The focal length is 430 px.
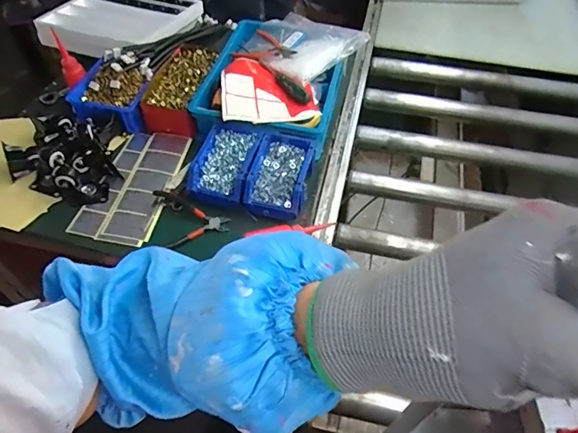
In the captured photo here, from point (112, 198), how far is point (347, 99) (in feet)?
1.92

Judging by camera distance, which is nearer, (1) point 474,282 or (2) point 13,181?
(1) point 474,282

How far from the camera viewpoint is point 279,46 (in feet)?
3.29

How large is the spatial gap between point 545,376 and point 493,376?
14 millimetres

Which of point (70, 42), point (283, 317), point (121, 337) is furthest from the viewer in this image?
point (70, 42)

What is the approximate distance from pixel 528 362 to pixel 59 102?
107.1 centimetres

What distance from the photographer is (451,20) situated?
1.35m

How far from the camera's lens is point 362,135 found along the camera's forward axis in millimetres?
1008

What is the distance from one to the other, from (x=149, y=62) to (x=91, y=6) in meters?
0.28

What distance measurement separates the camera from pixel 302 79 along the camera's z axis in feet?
3.08

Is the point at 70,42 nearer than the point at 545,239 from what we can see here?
No

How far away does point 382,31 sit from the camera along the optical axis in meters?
1.26

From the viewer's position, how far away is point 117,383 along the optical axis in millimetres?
241

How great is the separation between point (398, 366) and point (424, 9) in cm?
145.1

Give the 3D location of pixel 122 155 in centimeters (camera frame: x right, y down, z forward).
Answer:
(-34.3, -12.5, 88.3)

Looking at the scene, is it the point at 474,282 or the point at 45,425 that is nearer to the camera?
the point at 474,282

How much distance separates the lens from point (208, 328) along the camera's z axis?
0.655 feet

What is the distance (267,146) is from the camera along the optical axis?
824 mm

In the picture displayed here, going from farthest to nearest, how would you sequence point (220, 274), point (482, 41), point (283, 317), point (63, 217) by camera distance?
point (482, 41) → point (63, 217) → point (220, 274) → point (283, 317)

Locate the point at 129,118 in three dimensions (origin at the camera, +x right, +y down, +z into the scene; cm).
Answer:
(-33.2, -20.5, 89.7)

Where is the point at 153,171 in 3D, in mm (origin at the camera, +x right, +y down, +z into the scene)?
(-272, -91, 864)

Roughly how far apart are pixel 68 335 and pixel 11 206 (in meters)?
0.71

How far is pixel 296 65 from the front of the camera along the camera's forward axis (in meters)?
0.96
